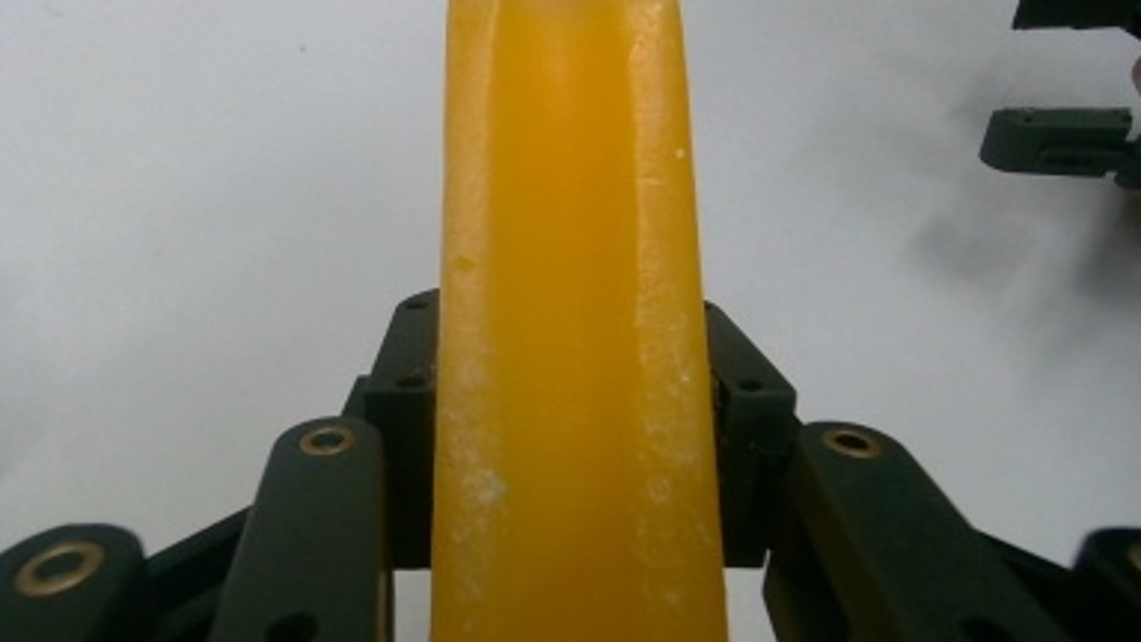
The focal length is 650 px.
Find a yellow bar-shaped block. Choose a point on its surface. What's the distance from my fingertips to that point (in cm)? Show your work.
Where the fingertips would meet: at (539, 329), depth ≈ 10.8 cm
Yellow bar-shaped block: at (577, 587), depth ≈ 6.9 cm
Ahead = object depth − fingertip depth = 6.9 − 10.8 = -3.9 cm
Right of the fingertips ≈ 0.2 cm
Down from the fingertips ≈ 2.9 cm
Distance = √(ahead² + right² + down²) = √((-3.9)² + 0.2² + 2.9²) = 4.9 cm
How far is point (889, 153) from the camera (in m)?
0.30
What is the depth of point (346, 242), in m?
0.24
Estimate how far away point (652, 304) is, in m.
0.08
